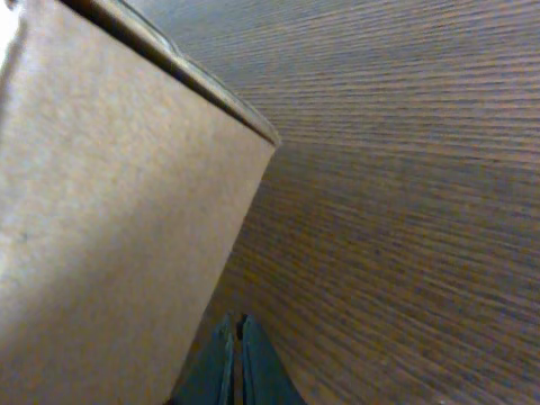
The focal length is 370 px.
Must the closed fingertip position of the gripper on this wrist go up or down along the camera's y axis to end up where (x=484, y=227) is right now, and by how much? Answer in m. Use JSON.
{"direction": "up", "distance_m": 0.027}

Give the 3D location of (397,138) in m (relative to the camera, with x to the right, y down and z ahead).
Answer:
(0.045, -0.023, 0.133)

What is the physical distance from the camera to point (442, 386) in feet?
0.368

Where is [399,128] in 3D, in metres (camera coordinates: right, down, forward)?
(0.046, -0.026, 0.133)

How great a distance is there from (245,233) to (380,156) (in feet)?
0.238

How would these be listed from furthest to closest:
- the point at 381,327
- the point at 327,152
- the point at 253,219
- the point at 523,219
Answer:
the point at 253,219 → the point at 327,152 → the point at 381,327 → the point at 523,219

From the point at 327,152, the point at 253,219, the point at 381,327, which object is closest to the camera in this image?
the point at 381,327

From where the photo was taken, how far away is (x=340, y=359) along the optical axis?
134mm

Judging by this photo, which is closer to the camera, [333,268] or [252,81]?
[333,268]

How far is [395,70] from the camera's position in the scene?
0.453 ft

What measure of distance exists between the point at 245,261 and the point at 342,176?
0.062 meters

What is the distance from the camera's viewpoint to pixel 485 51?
11.9cm

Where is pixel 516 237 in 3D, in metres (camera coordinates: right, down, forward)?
(0.068, 0.010, 0.106)

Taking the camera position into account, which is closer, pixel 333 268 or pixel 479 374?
pixel 479 374

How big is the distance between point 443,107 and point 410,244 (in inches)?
1.83

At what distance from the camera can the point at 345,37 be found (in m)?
0.155

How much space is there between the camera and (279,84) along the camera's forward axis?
0.176 m

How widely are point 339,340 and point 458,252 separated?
0.170 feet

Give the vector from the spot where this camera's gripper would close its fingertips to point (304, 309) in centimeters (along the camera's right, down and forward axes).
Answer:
(2.2, 0.8, 5.3)

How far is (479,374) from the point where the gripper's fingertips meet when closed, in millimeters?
69

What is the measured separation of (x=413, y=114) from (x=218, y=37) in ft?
0.442

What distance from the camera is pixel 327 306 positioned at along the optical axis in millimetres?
141

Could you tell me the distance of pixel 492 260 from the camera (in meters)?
0.109

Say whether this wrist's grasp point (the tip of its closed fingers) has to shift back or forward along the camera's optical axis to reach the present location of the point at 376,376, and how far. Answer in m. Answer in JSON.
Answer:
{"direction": "forward", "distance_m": 0.030}

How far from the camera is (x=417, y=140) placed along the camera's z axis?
128 millimetres

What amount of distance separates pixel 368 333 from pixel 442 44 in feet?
0.335

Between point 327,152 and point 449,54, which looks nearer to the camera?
point 449,54
